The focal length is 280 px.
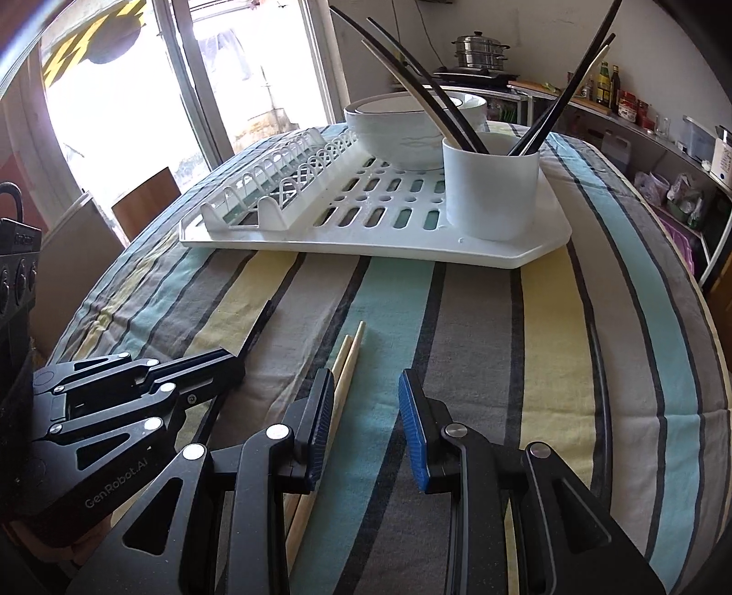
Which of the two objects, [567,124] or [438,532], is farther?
[567,124]

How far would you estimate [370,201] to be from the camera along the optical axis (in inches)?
9.40

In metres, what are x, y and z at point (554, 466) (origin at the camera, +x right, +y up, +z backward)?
(0.053, -0.044, -0.056)

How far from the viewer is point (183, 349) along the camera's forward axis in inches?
6.69

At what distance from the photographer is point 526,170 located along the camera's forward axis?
13.3 centimetres

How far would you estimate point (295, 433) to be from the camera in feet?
0.262

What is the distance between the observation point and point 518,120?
85.8 cm

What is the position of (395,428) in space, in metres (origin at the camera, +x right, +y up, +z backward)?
(0.014, -0.055, -0.120)

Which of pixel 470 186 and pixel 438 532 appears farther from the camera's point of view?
pixel 470 186

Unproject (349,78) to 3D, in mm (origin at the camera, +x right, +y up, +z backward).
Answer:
(-70, 1091, -1016)

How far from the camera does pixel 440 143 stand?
0.219 meters

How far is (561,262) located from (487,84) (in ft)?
4.019

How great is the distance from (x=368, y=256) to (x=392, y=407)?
109 millimetres

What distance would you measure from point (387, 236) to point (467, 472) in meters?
0.163

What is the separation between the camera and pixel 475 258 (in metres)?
0.158

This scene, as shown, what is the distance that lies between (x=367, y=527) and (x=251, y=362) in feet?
0.362

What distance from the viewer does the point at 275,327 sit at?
0.170 m

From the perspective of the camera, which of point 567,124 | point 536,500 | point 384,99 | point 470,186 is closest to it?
point 536,500

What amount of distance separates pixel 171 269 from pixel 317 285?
0.606 ft

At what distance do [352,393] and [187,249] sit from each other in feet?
0.841

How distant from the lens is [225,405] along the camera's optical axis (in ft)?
0.456

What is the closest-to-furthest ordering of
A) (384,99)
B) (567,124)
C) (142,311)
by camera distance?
(142,311)
(384,99)
(567,124)

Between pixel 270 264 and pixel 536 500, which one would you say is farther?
pixel 270 264
